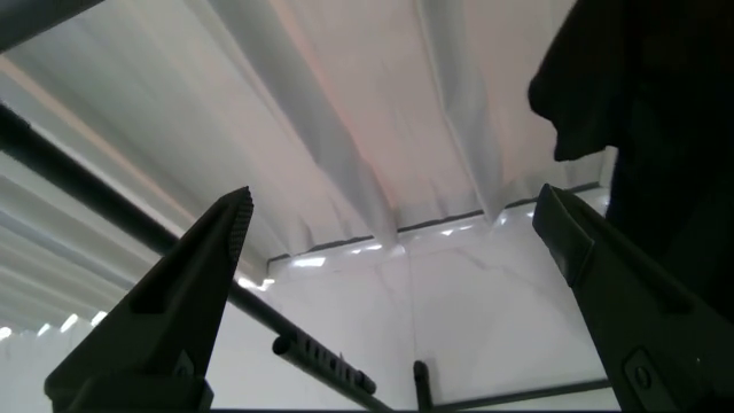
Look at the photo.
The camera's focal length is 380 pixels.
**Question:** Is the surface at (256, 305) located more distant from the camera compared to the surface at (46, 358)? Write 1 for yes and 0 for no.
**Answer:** 0

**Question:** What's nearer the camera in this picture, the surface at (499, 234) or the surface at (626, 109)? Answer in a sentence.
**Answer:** I'd say the surface at (626, 109).

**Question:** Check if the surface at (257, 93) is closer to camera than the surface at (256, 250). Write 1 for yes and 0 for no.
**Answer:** 1

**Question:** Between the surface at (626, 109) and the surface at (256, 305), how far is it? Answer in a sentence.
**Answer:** The distance is about 431 millimeters.

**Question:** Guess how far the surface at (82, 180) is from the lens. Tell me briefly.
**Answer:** Somewhere near 356 millimeters.

